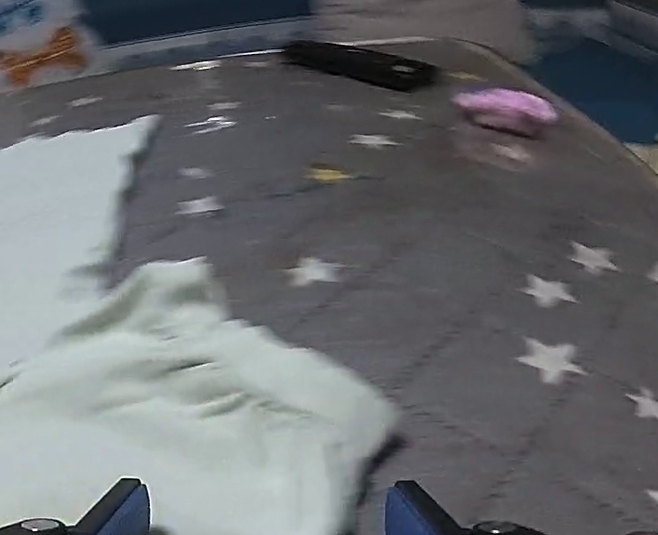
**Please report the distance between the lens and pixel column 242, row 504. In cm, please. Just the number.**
17.5

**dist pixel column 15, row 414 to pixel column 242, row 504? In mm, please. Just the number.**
92

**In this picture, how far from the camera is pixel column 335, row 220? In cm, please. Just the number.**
34.6

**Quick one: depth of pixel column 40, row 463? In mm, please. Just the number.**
191

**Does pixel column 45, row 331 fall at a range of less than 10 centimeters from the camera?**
no

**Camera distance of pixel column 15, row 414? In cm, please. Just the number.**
21.2

